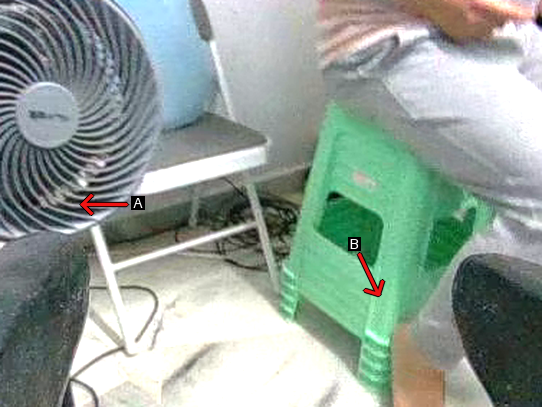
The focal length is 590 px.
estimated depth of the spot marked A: 59.4 cm
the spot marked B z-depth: 109.1 cm
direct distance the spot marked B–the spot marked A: 65.6 cm
